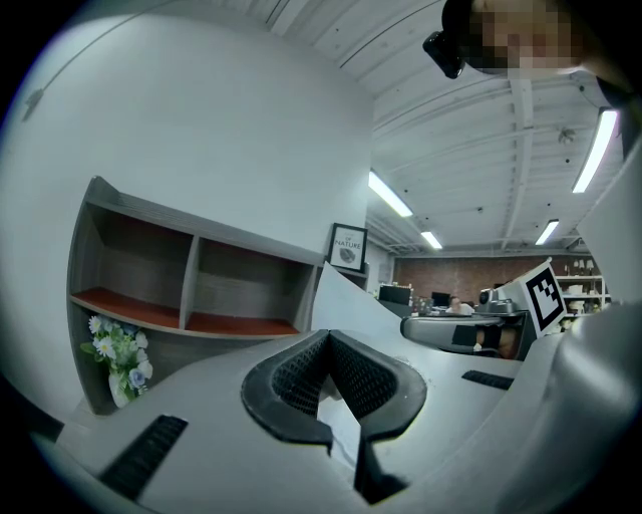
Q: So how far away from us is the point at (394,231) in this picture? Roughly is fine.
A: I'd estimate 152 in.
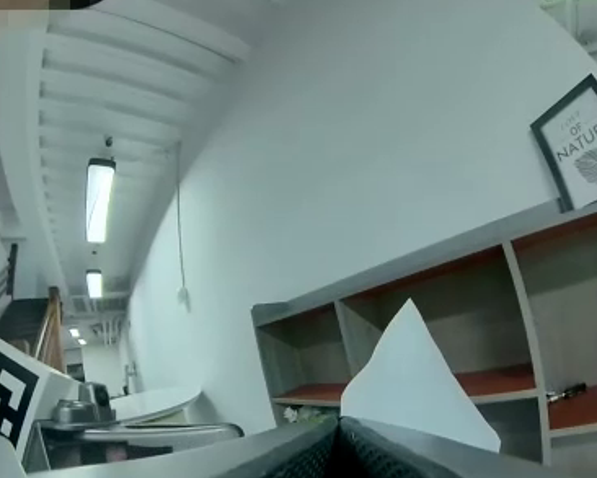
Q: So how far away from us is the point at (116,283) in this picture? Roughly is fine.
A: I'd estimate 154 in.
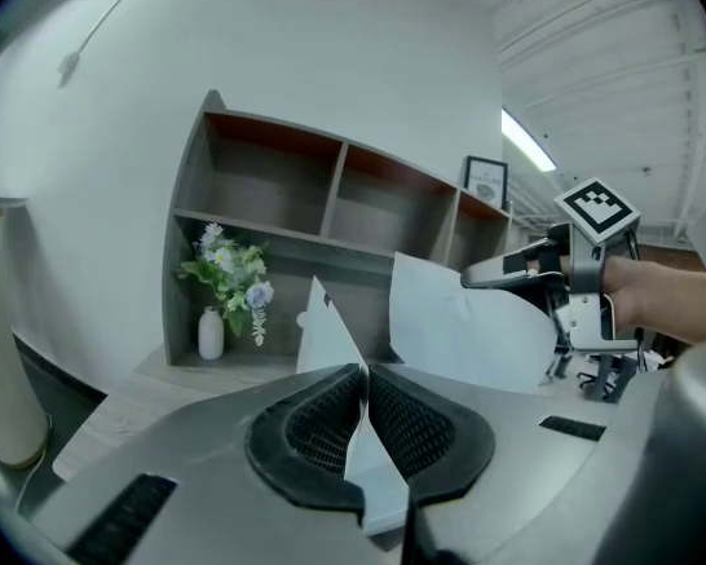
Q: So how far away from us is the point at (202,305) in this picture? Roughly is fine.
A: I'd estimate 17 in.
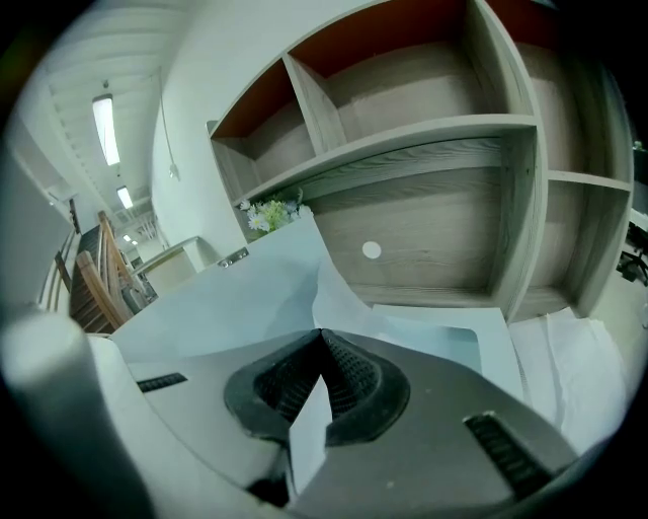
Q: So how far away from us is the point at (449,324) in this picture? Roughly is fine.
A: I'd estimate 8 in.
